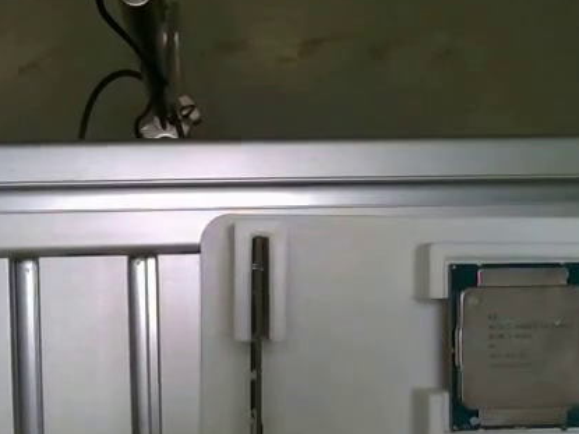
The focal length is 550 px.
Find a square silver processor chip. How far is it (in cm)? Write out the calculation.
Pixel: (523, 349)
Endpoints: (524, 286), (524, 424)
Size in pixels = 424 - 286 = 138 px
True size ≈ 4.3 cm
Depth = focal length * true size / size in pixels = 550 * 4.3 / 138 = 17.1 cm
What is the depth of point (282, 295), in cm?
15.7
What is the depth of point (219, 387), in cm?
17.8
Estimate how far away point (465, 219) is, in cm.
18.1
